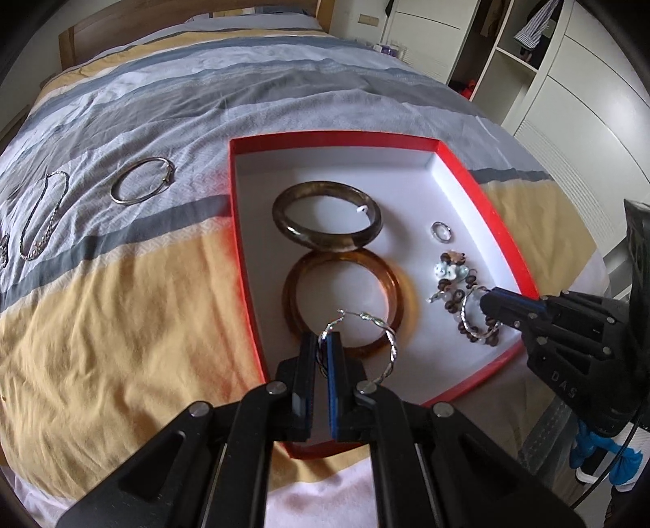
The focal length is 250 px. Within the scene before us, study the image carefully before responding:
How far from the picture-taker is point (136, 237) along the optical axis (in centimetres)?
14.3

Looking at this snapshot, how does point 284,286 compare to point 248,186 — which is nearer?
point 284,286

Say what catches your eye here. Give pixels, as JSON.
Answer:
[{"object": "dark olive-brown bangle", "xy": [327, 221]}, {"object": "translucent amber bangle", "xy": [345, 300]}, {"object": "fine silver chain necklace", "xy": [42, 221]}, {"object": "thin silver wire bangle", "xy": [142, 180]}, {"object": "twisted silver hoop earring", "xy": [372, 345]}]

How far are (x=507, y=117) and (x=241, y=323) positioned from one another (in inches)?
78.39

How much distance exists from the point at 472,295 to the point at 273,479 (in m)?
0.184

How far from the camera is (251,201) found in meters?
0.175

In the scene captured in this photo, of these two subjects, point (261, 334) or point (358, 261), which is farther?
point (358, 261)

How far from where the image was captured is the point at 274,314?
0.137m

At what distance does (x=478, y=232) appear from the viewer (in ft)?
0.641

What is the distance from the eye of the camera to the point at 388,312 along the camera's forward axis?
15.2 centimetres

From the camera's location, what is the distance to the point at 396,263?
174mm

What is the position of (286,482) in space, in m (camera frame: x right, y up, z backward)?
(-0.019, -0.109, -0.096)

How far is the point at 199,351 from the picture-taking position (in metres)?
0.116

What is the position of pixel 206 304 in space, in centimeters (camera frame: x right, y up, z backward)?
(-6.6, -1.8, -13.1)

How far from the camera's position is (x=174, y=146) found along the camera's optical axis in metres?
0.203

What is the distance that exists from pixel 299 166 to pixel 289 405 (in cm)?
18.4

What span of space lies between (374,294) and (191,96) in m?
0.378

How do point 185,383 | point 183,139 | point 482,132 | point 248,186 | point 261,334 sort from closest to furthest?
point 185,383 < point 261,334 < point 248,186 < point 183,139 < point 482,132
